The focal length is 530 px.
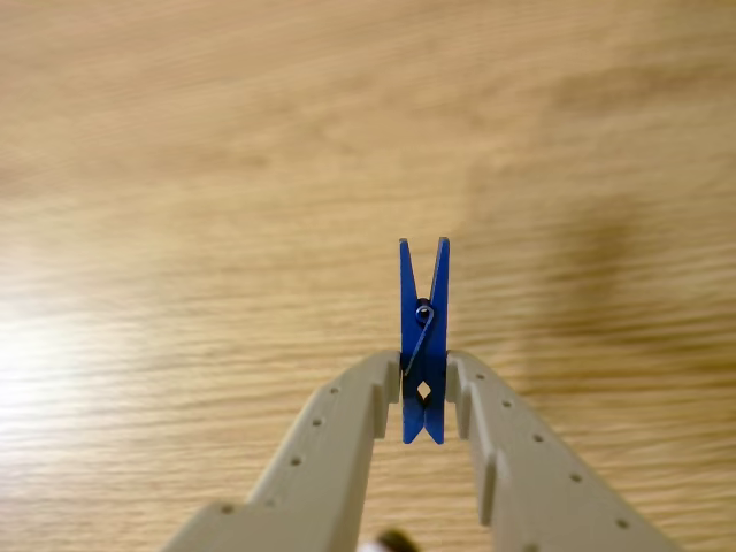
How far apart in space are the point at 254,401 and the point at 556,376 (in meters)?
0.11

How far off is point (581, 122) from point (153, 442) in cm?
20.7

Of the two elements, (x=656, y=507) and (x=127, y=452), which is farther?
(x=127, y=452)

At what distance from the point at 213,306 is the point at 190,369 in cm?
2.8

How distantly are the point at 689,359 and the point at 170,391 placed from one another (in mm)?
193

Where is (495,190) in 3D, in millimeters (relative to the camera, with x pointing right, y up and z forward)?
(45, 23, 166)

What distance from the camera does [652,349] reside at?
144mm

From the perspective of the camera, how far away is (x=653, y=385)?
143mm

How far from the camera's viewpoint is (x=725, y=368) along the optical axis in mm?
133

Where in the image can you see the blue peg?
(412, 308)

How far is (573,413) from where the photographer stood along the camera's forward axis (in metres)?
0.15

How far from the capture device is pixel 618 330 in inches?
5.86

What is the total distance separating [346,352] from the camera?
0.583ft

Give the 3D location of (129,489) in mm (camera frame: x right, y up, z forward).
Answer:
(-103, -103, 201)

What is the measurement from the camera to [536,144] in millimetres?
163

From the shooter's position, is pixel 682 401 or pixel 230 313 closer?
pixel 682 401

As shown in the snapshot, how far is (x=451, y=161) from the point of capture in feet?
0.56
